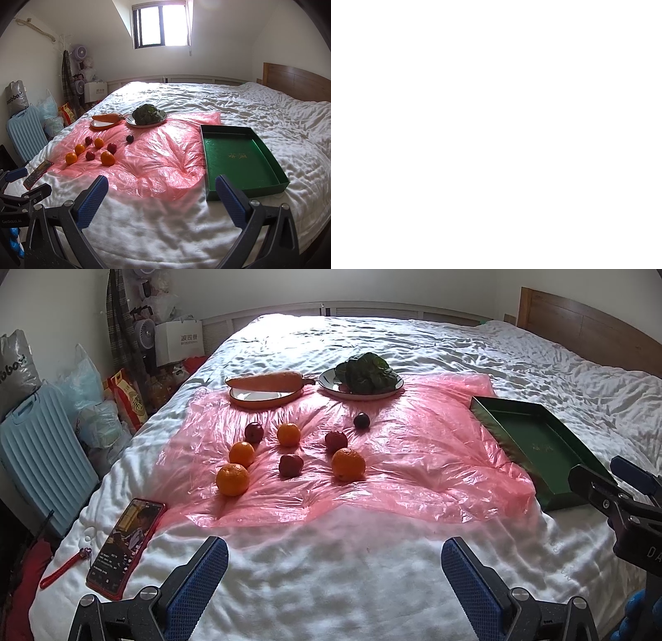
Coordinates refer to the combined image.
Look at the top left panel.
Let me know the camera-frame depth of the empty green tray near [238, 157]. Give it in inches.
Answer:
12.8
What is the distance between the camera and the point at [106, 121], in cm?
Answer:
58.3
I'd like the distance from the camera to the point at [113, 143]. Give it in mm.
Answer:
436
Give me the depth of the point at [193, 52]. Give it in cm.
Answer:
167.6
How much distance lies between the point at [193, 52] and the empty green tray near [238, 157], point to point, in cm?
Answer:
200.0
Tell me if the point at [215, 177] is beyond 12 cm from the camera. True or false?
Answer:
True
